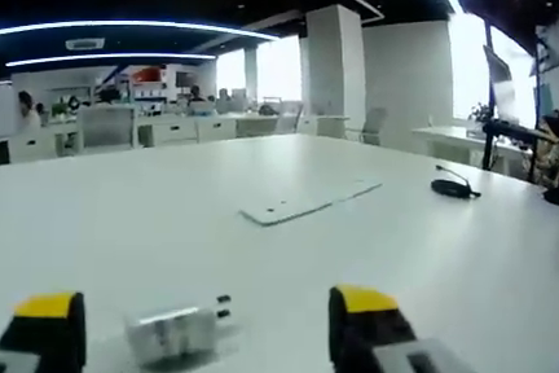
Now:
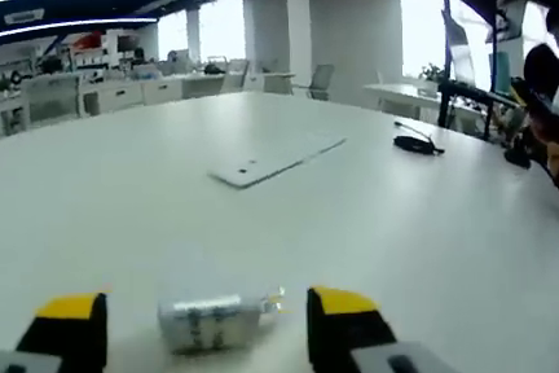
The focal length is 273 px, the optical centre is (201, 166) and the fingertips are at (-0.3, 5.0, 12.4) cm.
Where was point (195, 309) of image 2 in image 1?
[160, 321]
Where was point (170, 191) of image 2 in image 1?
[196, 223]
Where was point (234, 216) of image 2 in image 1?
[257, 253]
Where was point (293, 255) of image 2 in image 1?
[310, 290]
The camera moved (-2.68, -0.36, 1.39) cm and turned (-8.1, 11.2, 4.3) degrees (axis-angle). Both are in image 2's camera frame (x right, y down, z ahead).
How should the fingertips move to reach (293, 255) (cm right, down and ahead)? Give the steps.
Same point in image 1: (310, 290)
Lens distortion: too large to triangulate
Estimated depth ≈ 18.7 cm
Right of the camera ≈ 6.8 cm
Down from the camera ≈ 6.6 cm
From the fingertips = (right, down, depth) - fingertips = (6.8, 6.6, 18.7) - (-0.3, 5.0, 12.4) = (7.1, 1.6, 6.3) cm
Between the fingers? no
